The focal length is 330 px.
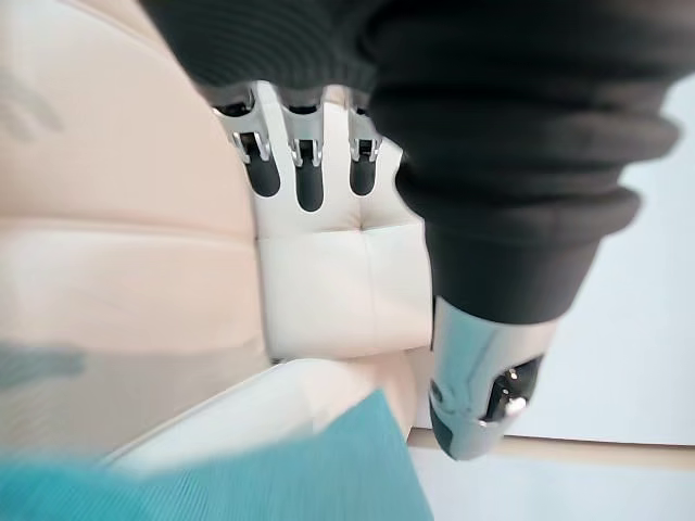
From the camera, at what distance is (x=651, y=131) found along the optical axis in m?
0.051

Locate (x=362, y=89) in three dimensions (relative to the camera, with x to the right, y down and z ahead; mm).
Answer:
(1, -36, 65)

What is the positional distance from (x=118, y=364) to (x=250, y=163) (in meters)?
0.241

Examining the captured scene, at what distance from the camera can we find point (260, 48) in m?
0.062

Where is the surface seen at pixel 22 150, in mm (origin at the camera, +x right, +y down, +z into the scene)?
(-235, -84, 228)

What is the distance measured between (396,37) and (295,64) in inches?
0.93

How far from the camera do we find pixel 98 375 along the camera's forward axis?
26.6 centimetres

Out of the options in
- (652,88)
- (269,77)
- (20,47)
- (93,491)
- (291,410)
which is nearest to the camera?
(652,88)

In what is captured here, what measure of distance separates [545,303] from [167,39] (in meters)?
0.090

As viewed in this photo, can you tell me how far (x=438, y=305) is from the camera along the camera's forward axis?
3.00 inches

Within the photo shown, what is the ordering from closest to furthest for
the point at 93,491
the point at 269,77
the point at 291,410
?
the point at 269,77 < the point at 93,491 < the point at 291,410

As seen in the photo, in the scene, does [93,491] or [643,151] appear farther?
[93,491]

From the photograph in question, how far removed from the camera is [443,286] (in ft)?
0.233

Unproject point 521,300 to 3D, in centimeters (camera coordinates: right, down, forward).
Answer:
(3.1, 0.6, 6.2)

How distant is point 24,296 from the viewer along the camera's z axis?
225 millimetres

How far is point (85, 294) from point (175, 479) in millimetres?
223

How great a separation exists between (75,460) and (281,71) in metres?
0.316

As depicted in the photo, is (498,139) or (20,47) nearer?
(498,139)

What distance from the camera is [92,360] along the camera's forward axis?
0.263 metres

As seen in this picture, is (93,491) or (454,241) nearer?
(454,241)

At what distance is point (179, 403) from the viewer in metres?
0.343

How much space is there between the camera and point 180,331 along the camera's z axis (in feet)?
1.166

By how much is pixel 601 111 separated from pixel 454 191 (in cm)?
2.3
